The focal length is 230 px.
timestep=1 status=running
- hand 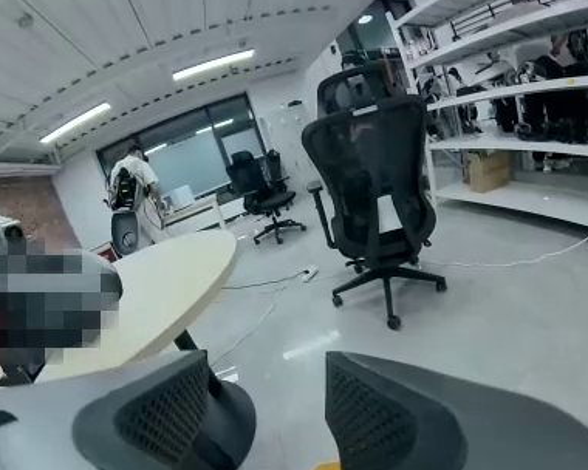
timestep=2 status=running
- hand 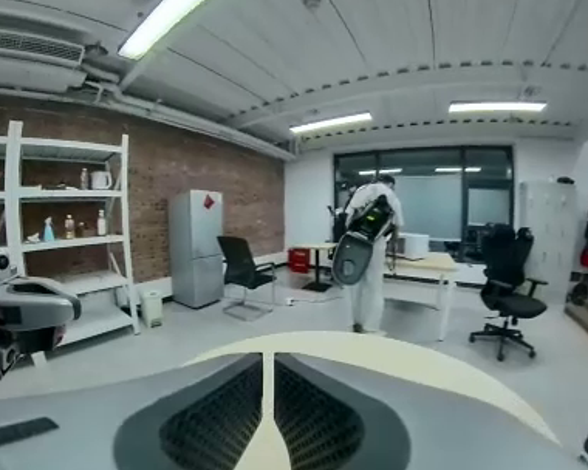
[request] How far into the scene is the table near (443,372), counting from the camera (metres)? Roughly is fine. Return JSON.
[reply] {"answer_m": 0.6}
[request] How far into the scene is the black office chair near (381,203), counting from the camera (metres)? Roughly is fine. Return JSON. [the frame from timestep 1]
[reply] {"answer_m": 1.0}
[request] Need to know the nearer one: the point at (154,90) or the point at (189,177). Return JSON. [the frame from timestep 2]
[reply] {"answer": "point at (154,90)"}
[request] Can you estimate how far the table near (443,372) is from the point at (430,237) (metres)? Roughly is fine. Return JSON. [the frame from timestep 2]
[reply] {"answer_m": 4.5}
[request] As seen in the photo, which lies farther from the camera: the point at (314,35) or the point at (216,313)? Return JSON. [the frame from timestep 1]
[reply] {"answer": "point at (314,35)"}
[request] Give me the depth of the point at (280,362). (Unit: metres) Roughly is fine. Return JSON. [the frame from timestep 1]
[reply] {"answer_m": 1.1}
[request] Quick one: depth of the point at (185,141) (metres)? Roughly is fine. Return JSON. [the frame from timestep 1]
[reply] {"answer_m": 4.7}
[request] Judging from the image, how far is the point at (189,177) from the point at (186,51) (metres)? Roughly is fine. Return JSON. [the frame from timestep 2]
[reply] {"answer_m": 1.8}
